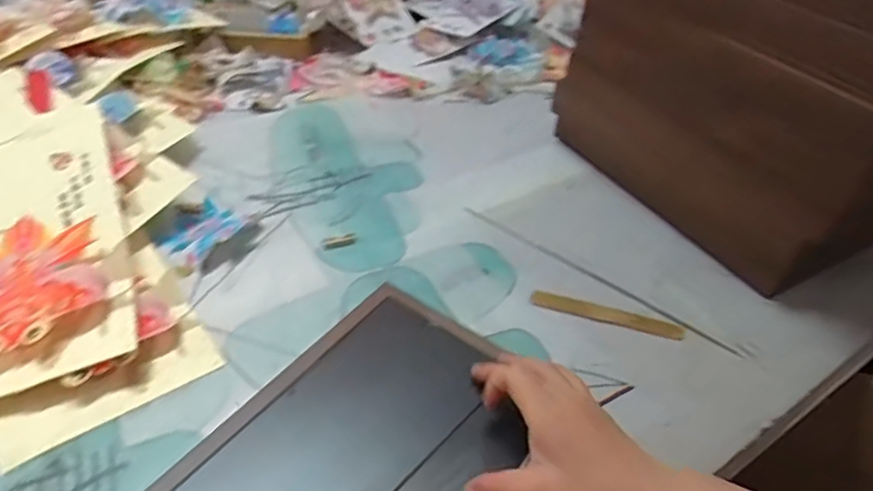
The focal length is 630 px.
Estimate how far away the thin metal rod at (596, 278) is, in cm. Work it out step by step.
Edge pixels: (465, 208), (745, 357)
Real size ≈ 32.0 cm
Apparent size = √((745 - 465)² + (357 - 208)²) = 317 px
Depth = focal length · real size / apparent size = 630 · 32.0 / 317 = 63.6 cm
